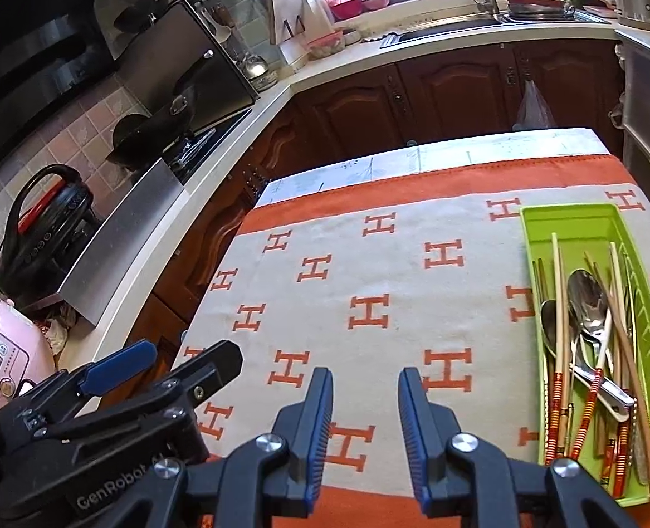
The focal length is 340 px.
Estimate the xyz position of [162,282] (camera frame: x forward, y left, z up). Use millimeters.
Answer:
(561, 292, -28)

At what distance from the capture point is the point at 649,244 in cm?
25.5

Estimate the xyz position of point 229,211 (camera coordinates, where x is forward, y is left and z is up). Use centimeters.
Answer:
(74.5, 21.7, 11.9)

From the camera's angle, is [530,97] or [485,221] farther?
[530,97]

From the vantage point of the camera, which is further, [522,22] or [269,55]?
[269,55]

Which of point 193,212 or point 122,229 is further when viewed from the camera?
point 193,212

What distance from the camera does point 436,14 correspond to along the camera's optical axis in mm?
1113

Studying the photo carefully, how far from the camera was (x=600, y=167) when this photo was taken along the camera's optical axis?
0.36 metres

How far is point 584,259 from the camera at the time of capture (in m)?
0.29

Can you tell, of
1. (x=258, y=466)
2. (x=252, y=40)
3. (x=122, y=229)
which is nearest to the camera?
(x=258, y=466)

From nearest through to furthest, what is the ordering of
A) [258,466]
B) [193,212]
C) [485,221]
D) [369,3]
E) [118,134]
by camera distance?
[258,466]
[485,221]
[193,212]
[118,134]
[369,3]

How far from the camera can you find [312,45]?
1.19 metres

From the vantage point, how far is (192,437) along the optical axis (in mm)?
92

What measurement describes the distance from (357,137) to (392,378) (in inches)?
38.33

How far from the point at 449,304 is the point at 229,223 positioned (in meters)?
0.55

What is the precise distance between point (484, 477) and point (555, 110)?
1167 mm

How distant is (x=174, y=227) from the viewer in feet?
1.91

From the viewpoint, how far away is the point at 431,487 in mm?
64

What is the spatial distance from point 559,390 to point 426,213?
295mm

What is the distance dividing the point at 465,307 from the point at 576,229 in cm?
16.2

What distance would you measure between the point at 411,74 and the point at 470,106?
0.21 metres

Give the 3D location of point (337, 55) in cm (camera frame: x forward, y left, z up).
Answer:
(110.9, -2.4, 78.2)

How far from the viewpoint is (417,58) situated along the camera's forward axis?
862 millimetres
